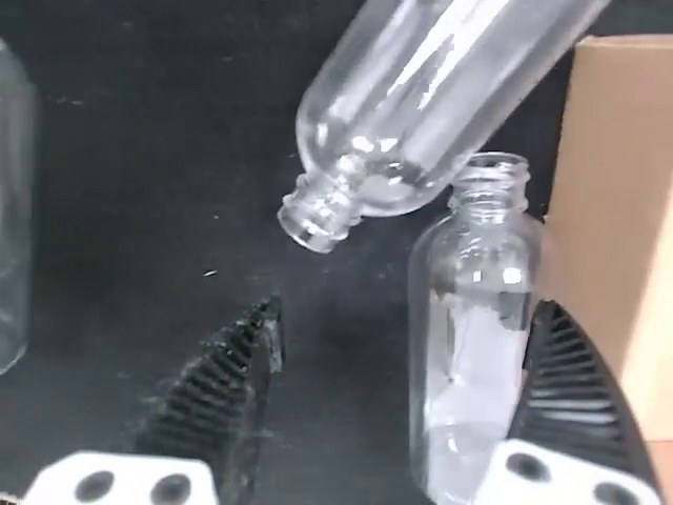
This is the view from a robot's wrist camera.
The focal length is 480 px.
- distance from the cardboard box seen at 620,200 to the spot at pixel 222,117 (centimeters): 10.7
- distance from the spot at pixel 509,170 to the spot at pixel 617,162 (centimeters): 2.6
- distance from the spot at pixel 555,360 to the spot at pixel 143,208 (centimeters): 12.3
- distance from the spot at pixel 36,60 to the spot at pixel 83,82 (centimeters): 1.3
- more remote of the spot at pixel 143,208 and the spot at pixel 555,360: spot at pixel 143,208
- camera distance the spot at pixel 222,117 minus the cardboard box seen at 620,200 (centimeters): 2.6
